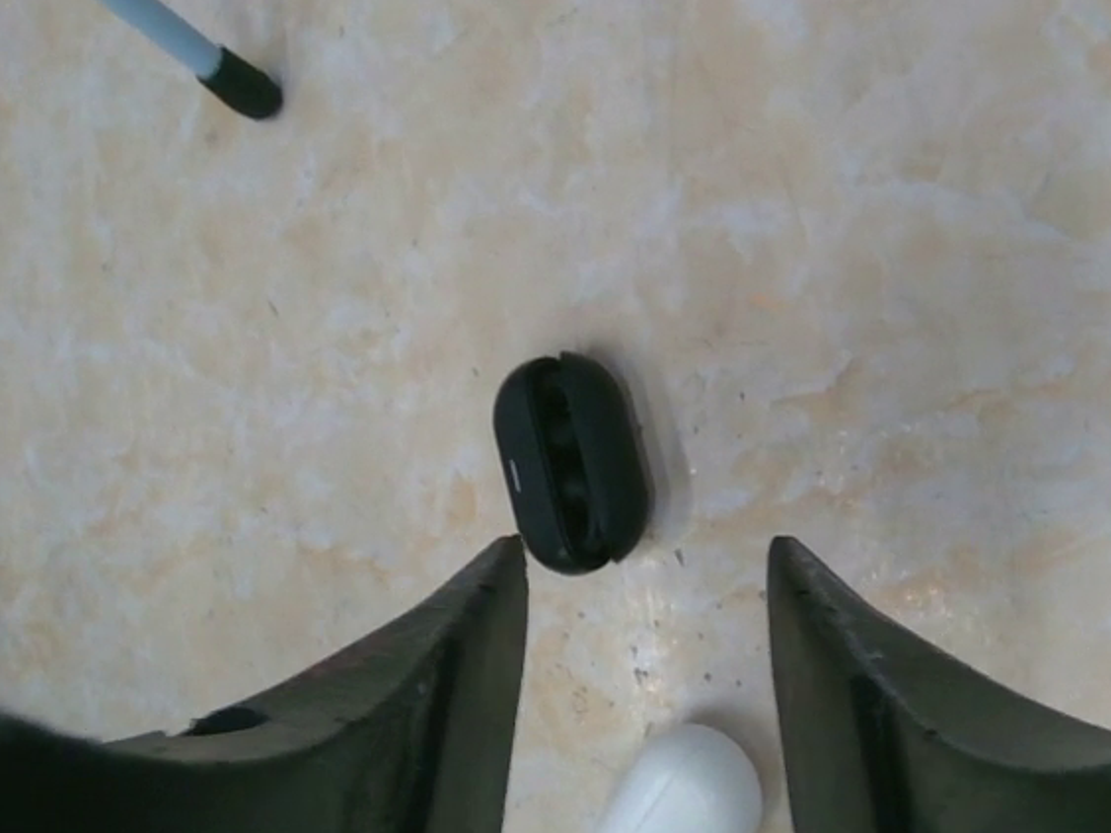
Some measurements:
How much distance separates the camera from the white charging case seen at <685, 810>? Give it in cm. 23.9 centimeters
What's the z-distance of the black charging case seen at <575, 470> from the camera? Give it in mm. 254 millimeters
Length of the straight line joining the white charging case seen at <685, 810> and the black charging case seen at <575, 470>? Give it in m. 0.101 meters
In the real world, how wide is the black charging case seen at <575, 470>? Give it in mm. 42 millimeters
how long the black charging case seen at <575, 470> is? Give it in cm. 6.4 centimeters
